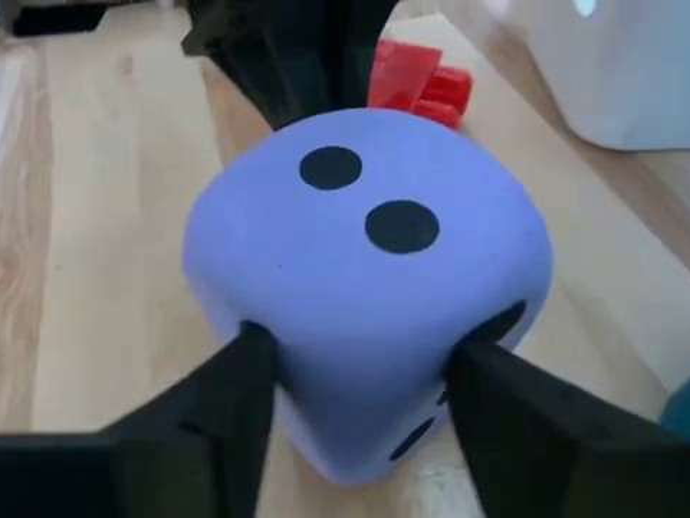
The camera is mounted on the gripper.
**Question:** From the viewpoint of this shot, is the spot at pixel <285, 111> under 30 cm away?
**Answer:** Yes

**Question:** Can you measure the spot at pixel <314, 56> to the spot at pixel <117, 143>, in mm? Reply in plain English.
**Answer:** The distance separating the spot at pixel <314, 56> and the spot at pixel <117, 143> is roughly 154 mm.

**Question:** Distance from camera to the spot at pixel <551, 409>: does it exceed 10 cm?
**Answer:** No

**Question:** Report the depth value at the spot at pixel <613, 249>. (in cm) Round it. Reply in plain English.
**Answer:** The camera is separated from the spot at pixel <613, 249> by 21 cm.

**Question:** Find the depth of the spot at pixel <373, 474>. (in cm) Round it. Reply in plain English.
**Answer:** The spot at pixel <373, 474> lies at roughly 13 cm from the camera.

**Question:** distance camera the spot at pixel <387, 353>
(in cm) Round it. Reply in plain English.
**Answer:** The spot at pixel <387, 353> sits 9 cm from the camera.

